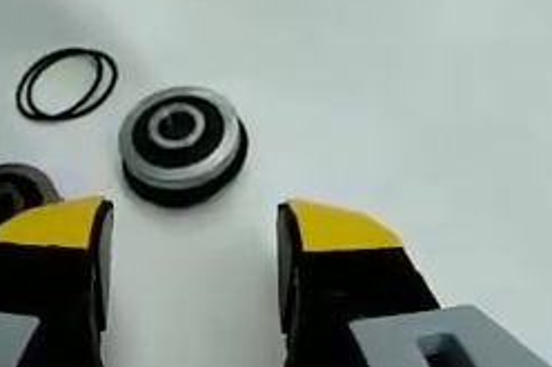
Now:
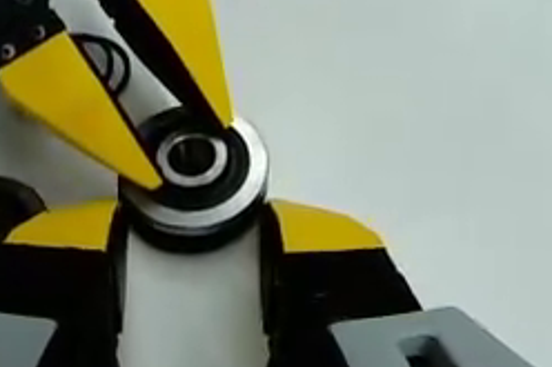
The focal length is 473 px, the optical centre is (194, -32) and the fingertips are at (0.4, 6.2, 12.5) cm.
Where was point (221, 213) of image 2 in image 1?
[202, 168]
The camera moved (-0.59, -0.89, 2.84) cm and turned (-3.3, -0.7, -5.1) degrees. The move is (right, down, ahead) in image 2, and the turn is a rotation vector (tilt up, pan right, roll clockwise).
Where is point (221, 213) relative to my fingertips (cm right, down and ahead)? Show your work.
In image 1: (202, 168)
Lens distortion: too large to triangulate
Depth ≈ 11.0 cm
Right of the camera ≈ 0.7 cm
Down from the camera ≈ 6.3 cm
From the fingertips = (right, down, depth) - fingertips = (0.7, 6.3, 11.0) - (0.4, 6.2, 12.5) = (0.3, 0.1, -1.5) cm
Would the fingertips close on that exact spot? yes
